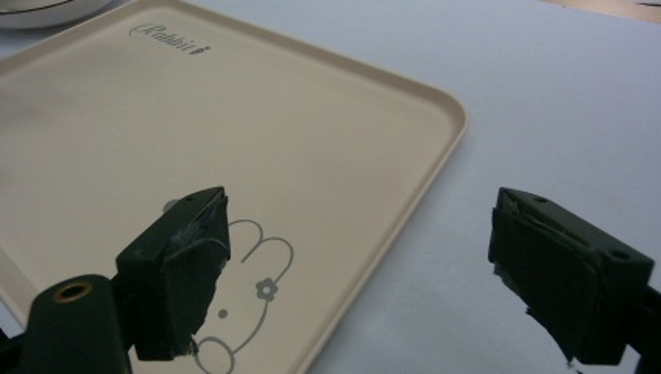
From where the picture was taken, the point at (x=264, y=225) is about 19.9 centimeters away.
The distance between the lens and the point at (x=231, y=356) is 15.6 centimeters.
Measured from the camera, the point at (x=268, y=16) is 36.4 centimeters away.
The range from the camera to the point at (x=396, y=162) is 22.4 centimeters.
